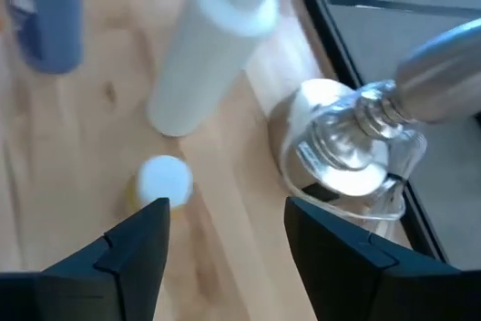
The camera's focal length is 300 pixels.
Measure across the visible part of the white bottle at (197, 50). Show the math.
Real span ≈ 4.4 cm
Edges: (174, 34), (234, 77)
Apparent span = √((234 - 174)² + (77 - 34)²) = 74 px
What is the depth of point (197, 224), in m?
0.248
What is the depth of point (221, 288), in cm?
23.8
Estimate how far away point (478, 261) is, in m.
1.594
